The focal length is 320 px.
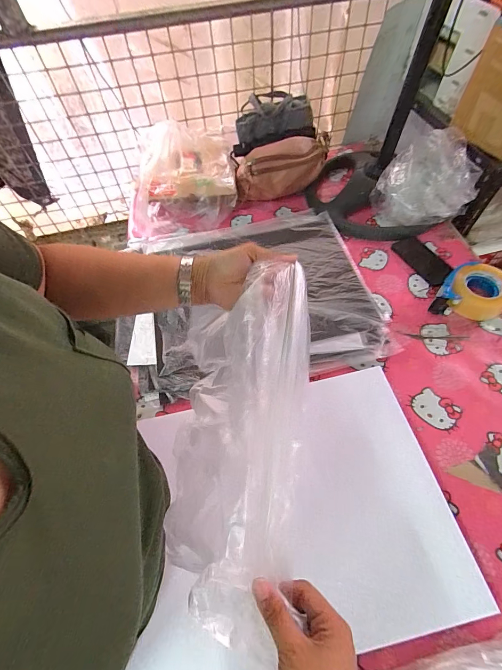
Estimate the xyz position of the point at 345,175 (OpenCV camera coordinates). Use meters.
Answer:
(0.302, -0.512, 1.014)

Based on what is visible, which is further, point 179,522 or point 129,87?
point 129,87

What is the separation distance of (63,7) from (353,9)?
1.045 meters

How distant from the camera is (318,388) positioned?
602mm

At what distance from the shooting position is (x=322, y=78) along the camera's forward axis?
956 mm

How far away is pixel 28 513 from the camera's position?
0.169 m

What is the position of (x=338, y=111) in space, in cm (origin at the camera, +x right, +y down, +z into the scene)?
(28.7, -73.6, 104.2)

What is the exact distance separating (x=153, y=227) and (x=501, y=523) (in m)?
1.005

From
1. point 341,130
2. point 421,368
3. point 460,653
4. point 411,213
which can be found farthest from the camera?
point 341,130

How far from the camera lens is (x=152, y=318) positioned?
73.0cm

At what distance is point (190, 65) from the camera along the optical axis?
863 mm

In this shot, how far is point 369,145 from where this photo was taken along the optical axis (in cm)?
105.6

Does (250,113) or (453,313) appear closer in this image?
(453,313)

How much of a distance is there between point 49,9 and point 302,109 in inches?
39.83

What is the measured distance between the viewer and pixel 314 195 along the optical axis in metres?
0.970

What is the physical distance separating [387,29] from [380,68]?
104 mm

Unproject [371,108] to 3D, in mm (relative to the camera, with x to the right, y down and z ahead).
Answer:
(424, -797, 1110)

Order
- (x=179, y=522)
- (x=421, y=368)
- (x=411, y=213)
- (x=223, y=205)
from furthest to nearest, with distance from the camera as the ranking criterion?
(x=223, y=205) > (x=411, y=213) > (x=421, y=368) > (x=179, y=522)

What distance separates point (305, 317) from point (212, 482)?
201mm

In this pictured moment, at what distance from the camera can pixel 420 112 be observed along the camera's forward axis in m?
0.933

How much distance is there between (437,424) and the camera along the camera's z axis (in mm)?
590

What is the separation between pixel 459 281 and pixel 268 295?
0.560m

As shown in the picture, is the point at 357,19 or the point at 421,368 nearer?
the point at 421,368
